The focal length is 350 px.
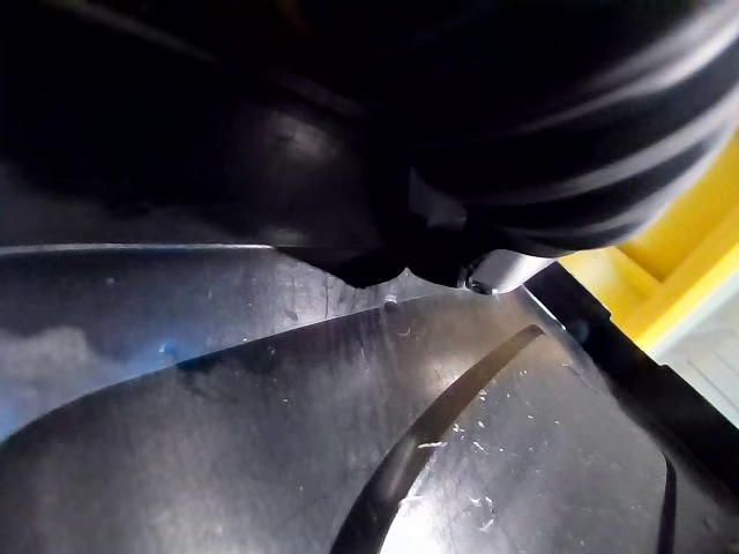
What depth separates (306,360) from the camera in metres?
0.08

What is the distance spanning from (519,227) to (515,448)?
7.4cm

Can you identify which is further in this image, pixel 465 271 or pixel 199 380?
pixel 465 271

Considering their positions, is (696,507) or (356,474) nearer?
(356,474)

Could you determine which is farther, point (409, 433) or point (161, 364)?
point (409, 433)

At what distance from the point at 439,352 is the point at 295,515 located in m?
0.06

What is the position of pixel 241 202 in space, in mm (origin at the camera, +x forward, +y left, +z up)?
(76, 30, 19)

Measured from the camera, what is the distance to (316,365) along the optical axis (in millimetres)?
84

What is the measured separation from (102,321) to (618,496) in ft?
0.53

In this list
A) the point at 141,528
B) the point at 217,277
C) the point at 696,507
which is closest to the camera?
the point at 141,528

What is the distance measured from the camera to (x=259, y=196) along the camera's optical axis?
0.08 m

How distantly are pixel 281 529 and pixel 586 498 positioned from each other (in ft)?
0.33

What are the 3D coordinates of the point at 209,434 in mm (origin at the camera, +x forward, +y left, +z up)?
(65, 31, -27)

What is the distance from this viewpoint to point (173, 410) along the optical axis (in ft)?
0.21

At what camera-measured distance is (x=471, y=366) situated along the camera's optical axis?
119mm

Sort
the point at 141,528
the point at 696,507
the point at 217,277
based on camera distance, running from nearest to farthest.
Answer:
1. the point at 141,528
2. the point at 217,277
3. the point at 696,507

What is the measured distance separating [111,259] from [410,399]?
2.98 inches

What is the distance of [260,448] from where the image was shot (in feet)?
0.23

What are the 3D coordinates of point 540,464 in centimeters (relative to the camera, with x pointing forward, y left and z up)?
(11.0, -5.1, -5.5)

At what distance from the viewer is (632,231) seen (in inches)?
2.45

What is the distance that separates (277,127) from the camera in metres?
0.07

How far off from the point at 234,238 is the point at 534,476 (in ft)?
0.35

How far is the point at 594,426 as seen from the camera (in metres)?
0.14
